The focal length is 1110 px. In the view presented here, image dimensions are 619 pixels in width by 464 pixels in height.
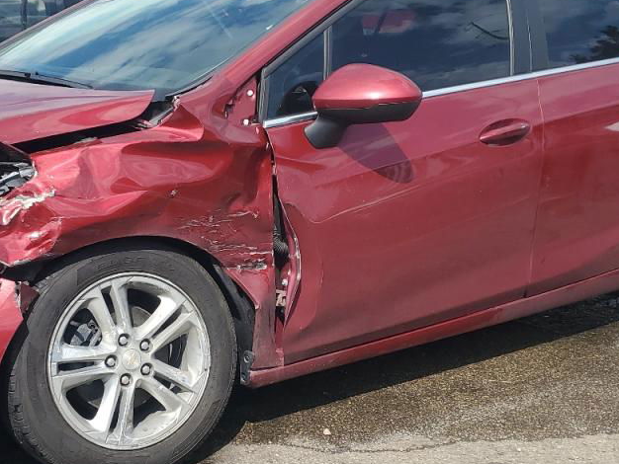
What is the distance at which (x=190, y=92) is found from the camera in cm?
340

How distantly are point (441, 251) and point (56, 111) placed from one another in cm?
144

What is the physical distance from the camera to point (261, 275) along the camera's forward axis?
3441 mm

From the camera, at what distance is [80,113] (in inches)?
125

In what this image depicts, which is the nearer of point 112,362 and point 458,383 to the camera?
point 112,362

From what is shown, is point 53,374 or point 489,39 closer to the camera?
point 53,374

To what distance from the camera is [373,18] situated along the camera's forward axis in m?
3.81

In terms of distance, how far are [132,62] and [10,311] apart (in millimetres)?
1193

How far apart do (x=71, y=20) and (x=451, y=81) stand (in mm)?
1610

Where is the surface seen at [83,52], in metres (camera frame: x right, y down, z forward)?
(-0.84, -0.67, 4.03)

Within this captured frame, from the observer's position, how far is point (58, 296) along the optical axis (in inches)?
118

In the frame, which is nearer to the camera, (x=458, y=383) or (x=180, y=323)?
(x=180, y=323)

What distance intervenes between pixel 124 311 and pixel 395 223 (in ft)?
3.29

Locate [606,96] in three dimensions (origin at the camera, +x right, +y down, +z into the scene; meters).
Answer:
(1.13, -0.52, 4.36)

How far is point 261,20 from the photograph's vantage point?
371cm

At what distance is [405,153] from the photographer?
12.1ft

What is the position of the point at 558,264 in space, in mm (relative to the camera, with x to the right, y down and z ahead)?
(938, 120, 4315)

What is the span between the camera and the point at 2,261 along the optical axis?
9.49 feet

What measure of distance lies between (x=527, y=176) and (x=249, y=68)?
1.17 m

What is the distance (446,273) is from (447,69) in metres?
0.72

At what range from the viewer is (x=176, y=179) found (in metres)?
3.20
